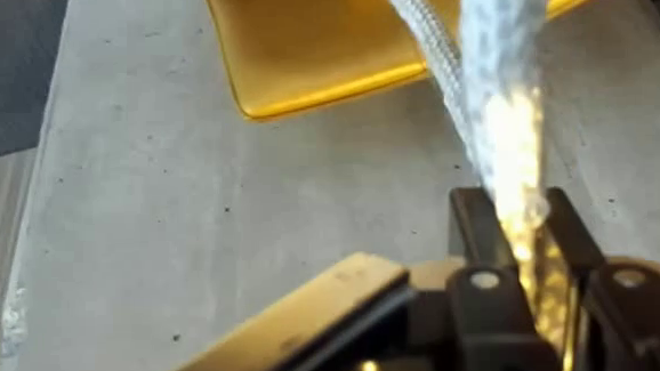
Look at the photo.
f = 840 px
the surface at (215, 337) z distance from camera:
762 mm
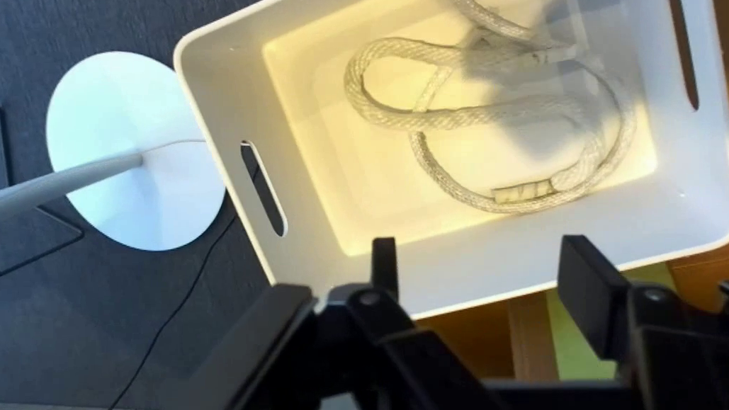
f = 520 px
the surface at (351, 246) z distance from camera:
618 mm
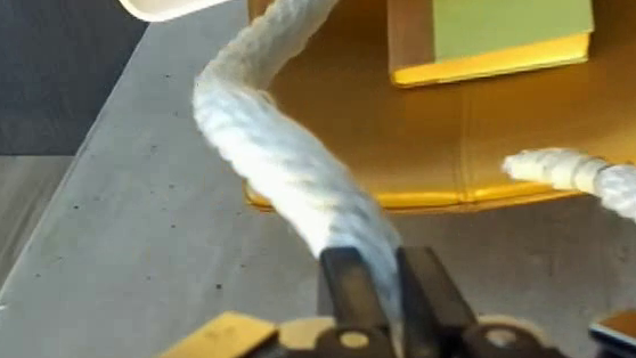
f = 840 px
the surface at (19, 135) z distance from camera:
1899 mm
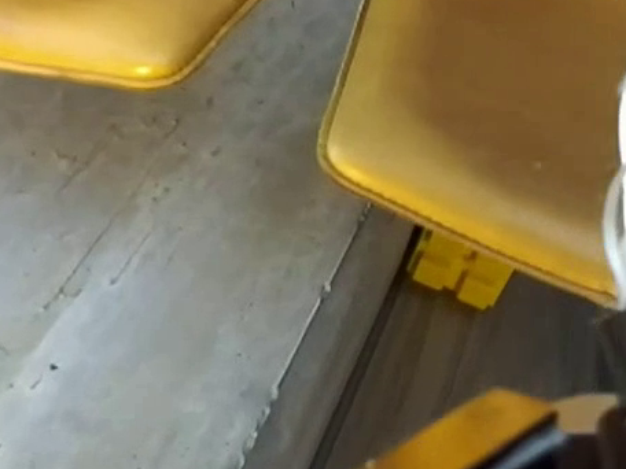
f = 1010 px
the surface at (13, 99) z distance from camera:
792 mm
